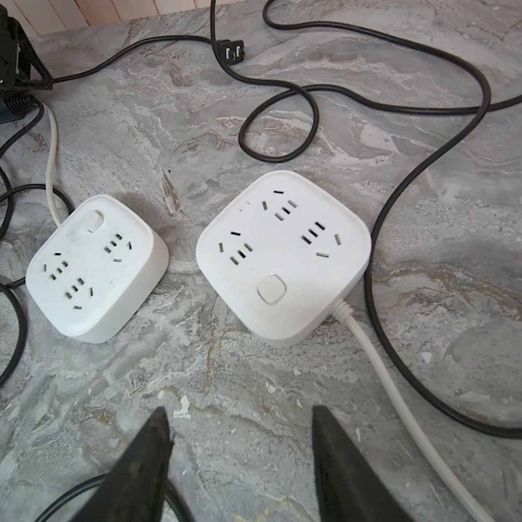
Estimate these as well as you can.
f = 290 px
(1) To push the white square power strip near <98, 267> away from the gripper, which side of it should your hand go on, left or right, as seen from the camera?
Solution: right
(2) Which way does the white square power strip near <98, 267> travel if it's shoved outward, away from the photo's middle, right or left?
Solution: left
